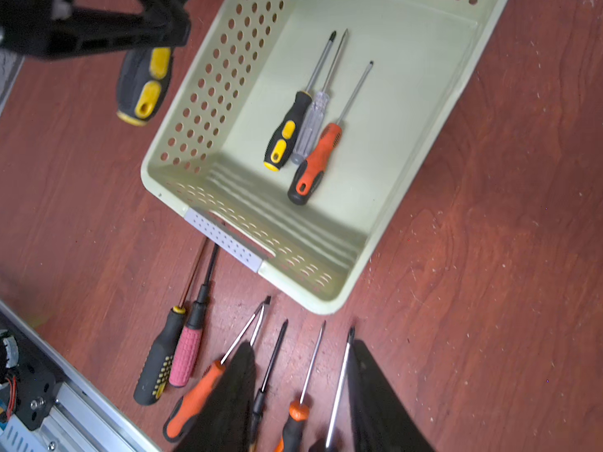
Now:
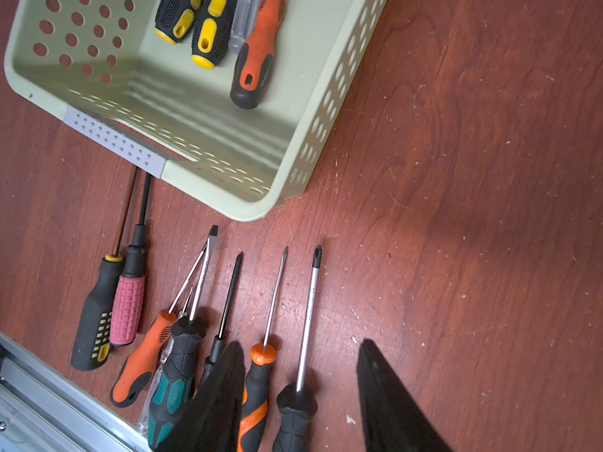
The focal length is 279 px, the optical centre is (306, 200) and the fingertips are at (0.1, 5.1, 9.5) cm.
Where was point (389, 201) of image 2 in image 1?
[410, 297]
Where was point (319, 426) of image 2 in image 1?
out of view
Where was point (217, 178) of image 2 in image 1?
[295, 274]
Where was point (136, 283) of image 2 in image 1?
[196, 334]
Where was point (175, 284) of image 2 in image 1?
[227, 339]
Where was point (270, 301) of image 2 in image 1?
[307, 365]
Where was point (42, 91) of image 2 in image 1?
[168, 192]
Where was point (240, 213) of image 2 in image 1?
[315, 308]
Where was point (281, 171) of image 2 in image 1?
[352, 276]
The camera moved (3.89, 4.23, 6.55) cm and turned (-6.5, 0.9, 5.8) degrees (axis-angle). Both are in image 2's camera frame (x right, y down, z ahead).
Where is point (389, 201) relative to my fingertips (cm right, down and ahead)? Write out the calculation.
Same point in image 1: (410, 297)
Lens distortion: small, but non-square pixels can throw off triangulation
Depth ≈ 19.7 cm
Right of the camera = (x - centre x) × depth / focal length = (389 - 306) × 19.7 / 279 = 5.9 cm
Down from the camera = (y - centre y) × depth / focal length = (201 - 200) × 19.7 / 279 = 0.1 cm
From the fingertips = (right, down, depth) - fingertips = (5.9, 0.1, 19.7) - (0.1, 5.1, 9.5) = (5.8, -5.0, 10.2) cm
Would the fingertips close on that exact spot? no
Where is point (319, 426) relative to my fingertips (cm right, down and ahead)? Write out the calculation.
Same point in image 1: out of view, so can't triangulate
Depth ≈ 21.3 cm
Right of the camera ≈ 1.1 cm
Down from the camera ≈ 16.1 cm
From the fingertips = (right, down, depth) - fingertips = (1.1, 16.1, 21.3) - (0.1, 5.1, 9.5) = (1.0, 11.0, 11.8) cm
Would the fingertips close on that exact spot? no
